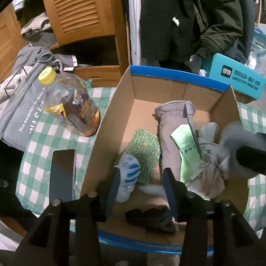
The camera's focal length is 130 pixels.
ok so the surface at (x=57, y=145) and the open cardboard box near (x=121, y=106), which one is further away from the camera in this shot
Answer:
The surface at (x=57, y=145).
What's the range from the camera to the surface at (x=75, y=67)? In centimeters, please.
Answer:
Approximately 72.1 cm.
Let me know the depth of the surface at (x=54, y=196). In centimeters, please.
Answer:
Approximately 23.5 cm.
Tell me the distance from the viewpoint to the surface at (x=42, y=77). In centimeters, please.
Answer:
Approximately 14.7 cm.
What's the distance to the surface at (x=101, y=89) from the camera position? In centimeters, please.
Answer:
Approximately 36.1 cm.
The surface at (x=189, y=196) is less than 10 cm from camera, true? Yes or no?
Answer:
Yes.
